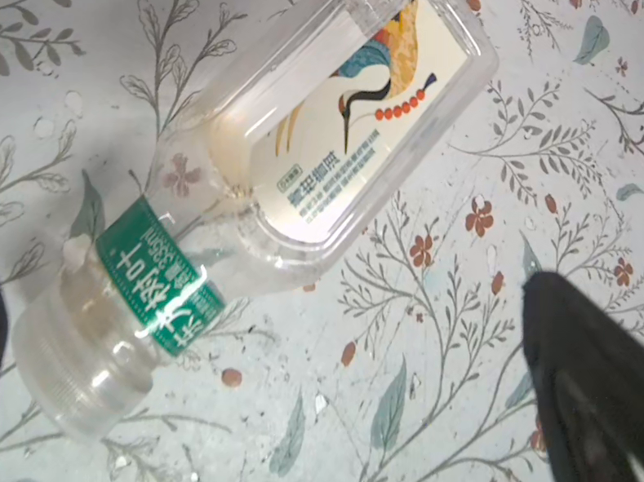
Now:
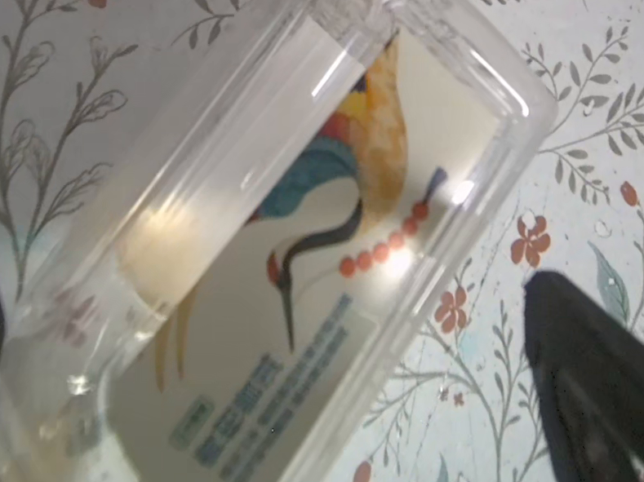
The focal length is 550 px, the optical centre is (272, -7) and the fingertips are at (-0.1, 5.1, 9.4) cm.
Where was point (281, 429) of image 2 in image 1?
[334, 196]
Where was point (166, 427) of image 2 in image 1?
[276, 177]
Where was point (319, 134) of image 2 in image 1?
[372, 38]
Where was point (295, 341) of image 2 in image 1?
[348, 147]
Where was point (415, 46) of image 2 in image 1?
[426, 4]
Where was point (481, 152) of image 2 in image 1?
[456, 71]
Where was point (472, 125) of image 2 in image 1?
[452, 54]
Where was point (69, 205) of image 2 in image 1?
[192, 105]
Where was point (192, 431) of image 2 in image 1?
[288, 183]
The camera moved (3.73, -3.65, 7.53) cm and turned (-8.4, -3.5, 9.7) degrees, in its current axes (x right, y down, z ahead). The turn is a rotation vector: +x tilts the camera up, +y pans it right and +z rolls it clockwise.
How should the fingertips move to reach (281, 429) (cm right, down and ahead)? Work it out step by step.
Same point in image 1: (334, 196)
Lens distortion: small
Corrected for the turn = (334, 196) rotated by (8.4, 3.5, -9.7) degrees = (391, 95)
Shift in y = 95 − 429 = -334 px
Pixels from centre = 95 − (-7) = 102 px
Depth = (focal length × move down − pixels from centre × move ahead) / shift = (550 × (-3.65) − 102 × 7.53) / (-334) = (-2007.5 − 768.06) / (-334) = -2775.56 / (-334) = 8.3 cm
Right of the camera ≈ 0.2 cm
Down from the camera ≈ 6.2 cm
From the fingertips = (right, down, depth) − fingertips = (0.2, 6.2, 8.3) − (-0.1, 5.1, 9.4) = (0.3, 1.1, -1.1) cm
Would closing now pinch that exact spot? yes
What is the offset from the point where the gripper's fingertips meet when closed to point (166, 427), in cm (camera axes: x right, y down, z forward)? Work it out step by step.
Same point in image 1: (276, 177)
Lens distortion: small
Corrected for the turn = (276, 177) rotated by (8.4, 3.5, -9.7) degrees = (332, 86)
Shift in y = 86 − 427 = -341 px
Pixels from centre = 86 − (-7) = 93 px
Depth = (focal length × move down − pixels from centre × move ahead) / shift = (550 × (-3.65) − 93 × 7.53) / (-341) = (-2007.5 − 700.29) / (-341) = -2707.79 / (-341) = 7.9 cm
Right of the camera ≈ -1.5 cm
Down from the camera ≈ 5.9 cm
From the fingertips = (right, down, depth) − fingertips = (-1.5, 5.9, 7.9) − (-0.1, 5.1, 9.4) = (-1.4, 0.8, -1.5) cm
Would closing now pinch that exact spot? yes
